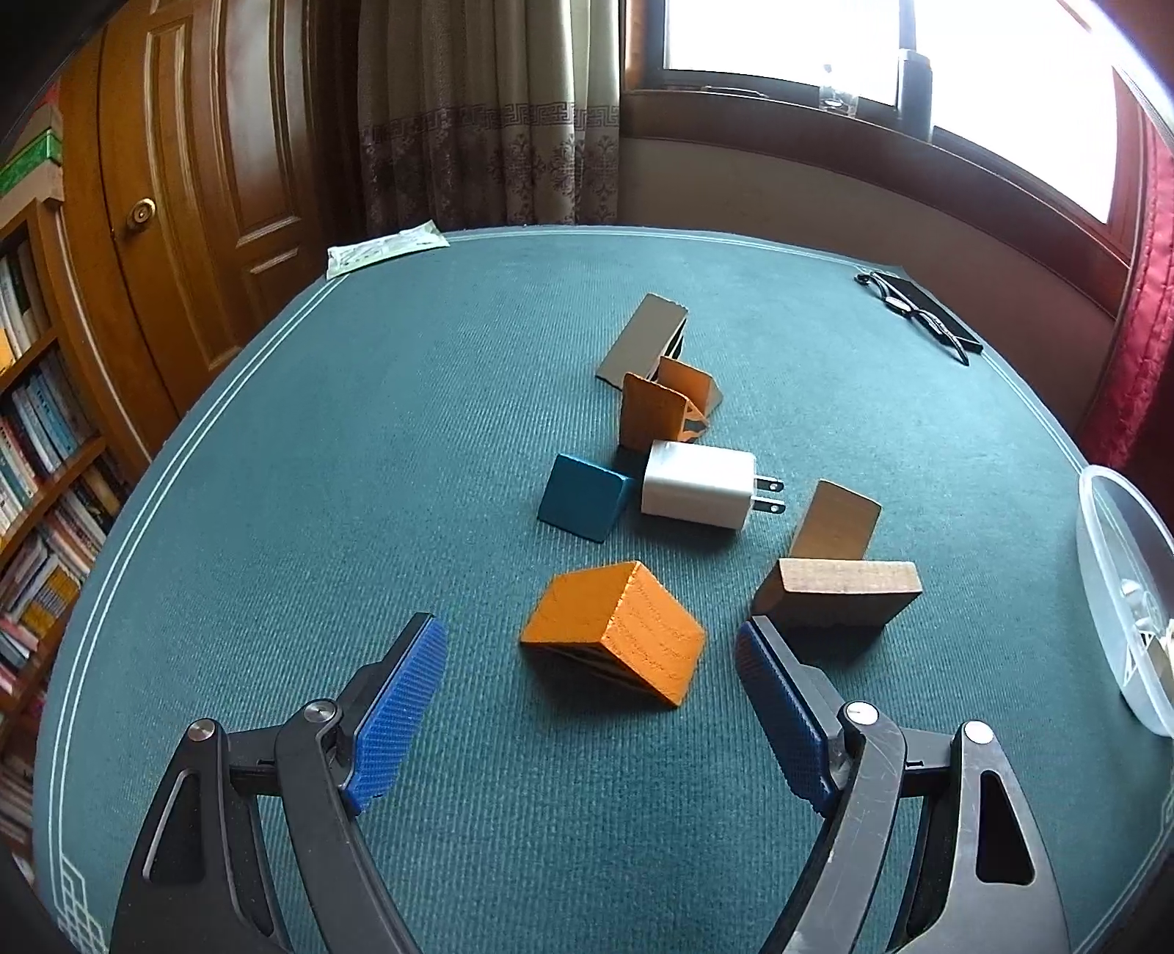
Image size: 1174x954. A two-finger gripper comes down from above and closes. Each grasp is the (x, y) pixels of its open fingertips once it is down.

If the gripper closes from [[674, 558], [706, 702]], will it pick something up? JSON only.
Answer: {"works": false, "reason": "slips"}

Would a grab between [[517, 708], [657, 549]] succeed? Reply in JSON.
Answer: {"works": true}

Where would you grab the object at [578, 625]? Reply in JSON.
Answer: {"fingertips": [[548, 730], [671, 551]]}

